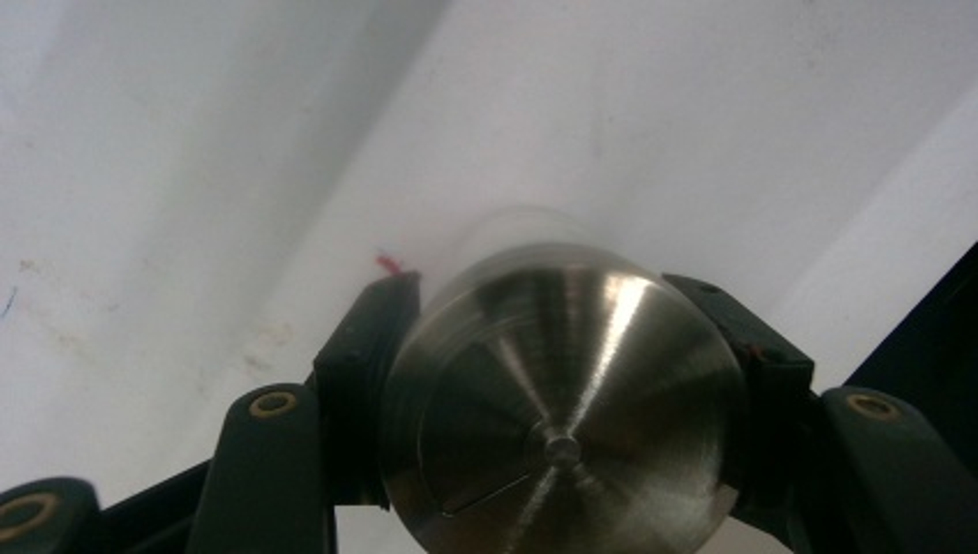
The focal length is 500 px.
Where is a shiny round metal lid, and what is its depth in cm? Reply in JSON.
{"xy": [566, 398], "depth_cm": 7.4}
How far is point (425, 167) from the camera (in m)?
0.182
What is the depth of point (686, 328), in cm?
7.6
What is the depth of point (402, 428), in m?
0.077
